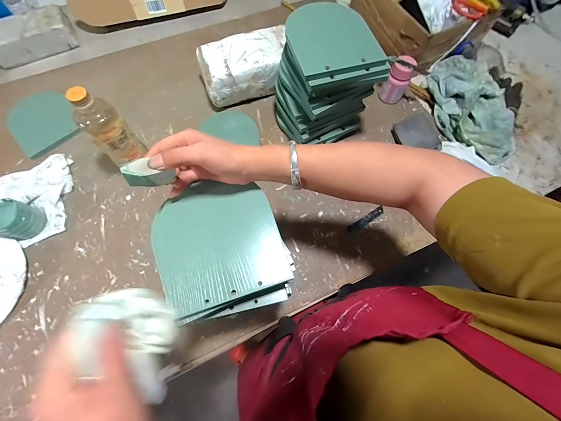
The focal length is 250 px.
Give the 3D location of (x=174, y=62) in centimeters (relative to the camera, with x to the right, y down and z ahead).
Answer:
(-29.5, -41.4, 69.8)

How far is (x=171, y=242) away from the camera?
12.18 inches

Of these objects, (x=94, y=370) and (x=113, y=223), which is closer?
(x=94, y=370)

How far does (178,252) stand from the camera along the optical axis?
1.004 ft

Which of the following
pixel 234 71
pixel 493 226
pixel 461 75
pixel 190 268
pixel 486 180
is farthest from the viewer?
pixel 461 75

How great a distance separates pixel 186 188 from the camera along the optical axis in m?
0.347

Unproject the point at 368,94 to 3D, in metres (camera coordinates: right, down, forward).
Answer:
(0.188, -0.248, 0.536)

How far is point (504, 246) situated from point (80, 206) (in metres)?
0.715

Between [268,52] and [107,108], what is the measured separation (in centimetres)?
36.4

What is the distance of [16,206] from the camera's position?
1.588ft

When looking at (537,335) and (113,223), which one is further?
(113,223)

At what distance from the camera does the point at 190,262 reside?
304 mm

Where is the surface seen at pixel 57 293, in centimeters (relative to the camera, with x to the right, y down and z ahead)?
(-43.2, 16.2, 48.5)

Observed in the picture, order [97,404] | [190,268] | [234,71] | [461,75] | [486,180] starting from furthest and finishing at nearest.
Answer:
[461,75] > [234,71] > [190,268] > [486,180] > [97,404]

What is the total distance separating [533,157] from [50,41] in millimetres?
1298

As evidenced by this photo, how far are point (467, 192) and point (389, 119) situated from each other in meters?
0.465

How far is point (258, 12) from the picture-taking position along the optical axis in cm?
81.3

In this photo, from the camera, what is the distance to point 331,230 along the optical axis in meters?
0.530

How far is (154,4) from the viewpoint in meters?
0.735

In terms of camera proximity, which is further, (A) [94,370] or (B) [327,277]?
(B) [327,277]

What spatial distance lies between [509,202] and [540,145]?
1.960 feet

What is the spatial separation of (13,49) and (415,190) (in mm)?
1044

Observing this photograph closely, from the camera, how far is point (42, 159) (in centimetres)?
58.6
